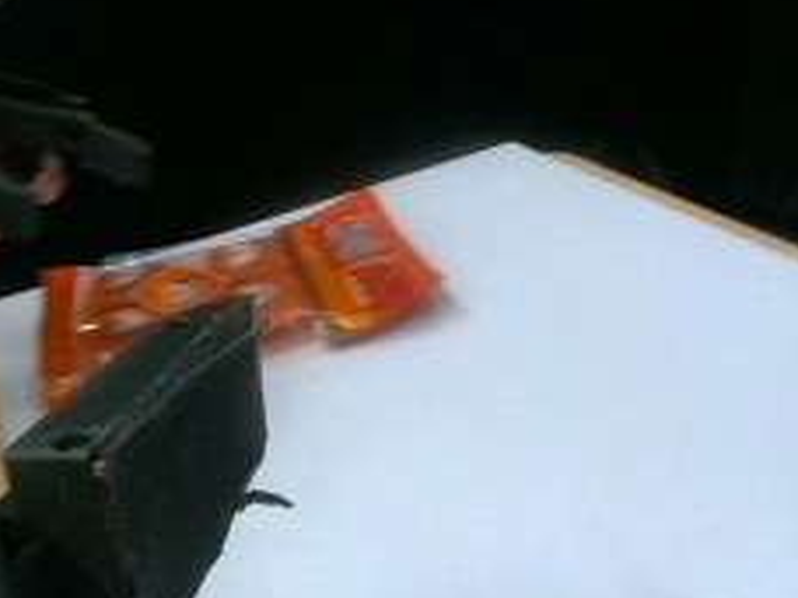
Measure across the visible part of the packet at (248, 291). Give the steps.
Real span ~ 25.2 cm
Opposite edges: (39, 344), (413, 250)
Span in pixels = sqrt((413 - 39)**2 + (344 - 250)**2) = 386 px
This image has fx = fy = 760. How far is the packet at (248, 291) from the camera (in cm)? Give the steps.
Distance = focal length * real span / span in pixels = 760 * 25.2 / 386 = 49.6 cm
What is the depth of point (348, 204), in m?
0.644
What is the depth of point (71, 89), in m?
1.120
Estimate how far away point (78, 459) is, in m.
0.063
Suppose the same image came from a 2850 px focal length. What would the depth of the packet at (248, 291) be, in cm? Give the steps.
Distance = focal length * real span / span in pixels = 2850 * 25.2 / 386 = 186.1 cm
